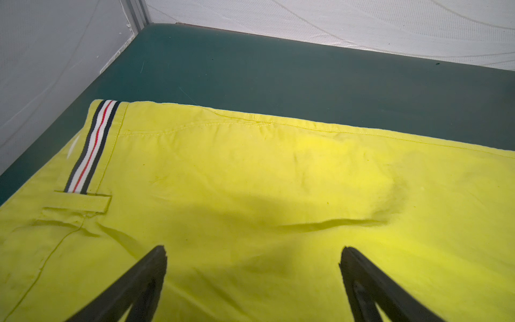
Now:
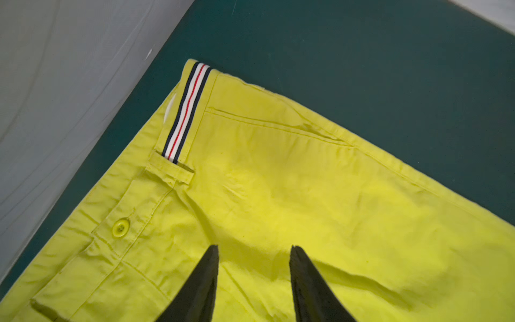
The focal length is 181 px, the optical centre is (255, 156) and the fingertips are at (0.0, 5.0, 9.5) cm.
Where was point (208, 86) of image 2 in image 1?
[120, 113]
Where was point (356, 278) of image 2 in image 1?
[326, 223]
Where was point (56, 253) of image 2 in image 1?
out of view
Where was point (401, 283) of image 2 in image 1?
[368, 209]
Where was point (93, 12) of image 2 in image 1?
out of view
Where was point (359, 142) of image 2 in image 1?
[275, 118]
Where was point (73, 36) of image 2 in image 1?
out of view
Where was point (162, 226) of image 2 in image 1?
[59, 279]
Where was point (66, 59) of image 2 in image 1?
out of view
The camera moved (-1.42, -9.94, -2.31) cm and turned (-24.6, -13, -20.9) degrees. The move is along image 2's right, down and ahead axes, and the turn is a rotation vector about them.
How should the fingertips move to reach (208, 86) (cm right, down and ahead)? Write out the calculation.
Same point in image 1: (120, 113)
Lens distortion: small
With the camera's turn undone = (120, 113) rotated by (24.6, 13, 20.9) degrees = (189, -19)
Disparity in y = -19 - 86 = -105 px
Pixels from centre = -19 - 156 = -175 px
Depth = (focal length * move down - pixels from centre * move ahead) / disparity = (181 * (-9.94) - (-175) * (-2.31)) / (-105) = (-1799.14 - 404.25) / (-105) = -2203.39 / (-105) = 21.0 cm
Right of the camera: about -5.4 cm
Down from the camera: about -7.5 cm
From the fingertips = (right, down, depth) - fingertips = (-5.4, -7.5, 21.0) - (0.0, 5.0, 9.5) = (-5.4, -12.5, 11.5) cm
Between the fingers? no
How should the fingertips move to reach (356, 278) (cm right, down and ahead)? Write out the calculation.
Same point in image 1: (326, 223)
Lens distortion: small
With the camera's turn undone = (326, 223) rotated by (24.6, 13, 20.9) degrees = (353, 175)
Disparity in y = 175 - 278 = -103 px
Pixels from centre = 175 - 156 = 19 px
Depth = (focal length * move down - pixels from centre * move ahead) / disparity = (181 * (-9.94) - 19 * (-2.31)) / (-103) = (-1799.14 - (-43.89)) / (-103) = -1755.25 / (-103) = 17.0 cm
Right of the camera: about 9.5 cm
Down from the camera: about 10.8 cm
From the fingertips = (right, down, depth) - fingertips = (9.5, 10.8, 17.0) - (0.0, 5.0, 9.5) = (9.5, 5.8, 7.5) cm
Between the fingers? no
